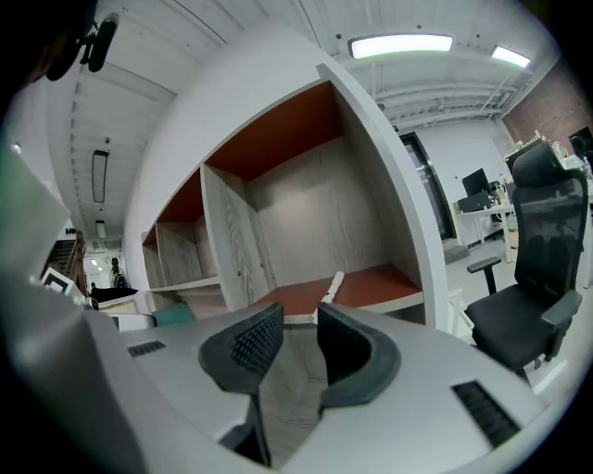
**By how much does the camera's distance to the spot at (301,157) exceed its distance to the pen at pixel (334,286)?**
Around 93 mm.

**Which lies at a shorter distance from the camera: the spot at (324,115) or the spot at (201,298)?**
The spot at (324,115).

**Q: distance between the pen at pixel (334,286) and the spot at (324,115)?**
Around 267 mm.

